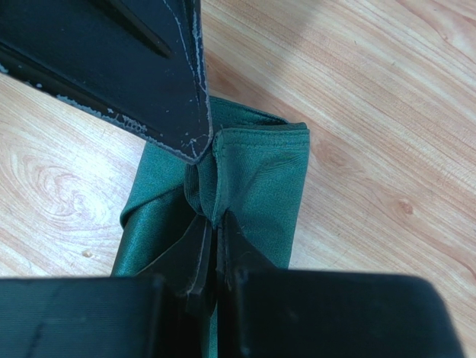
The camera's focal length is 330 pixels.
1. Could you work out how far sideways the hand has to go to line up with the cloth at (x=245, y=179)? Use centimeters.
right 1.5
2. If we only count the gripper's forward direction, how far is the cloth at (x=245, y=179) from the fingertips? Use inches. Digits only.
0.5
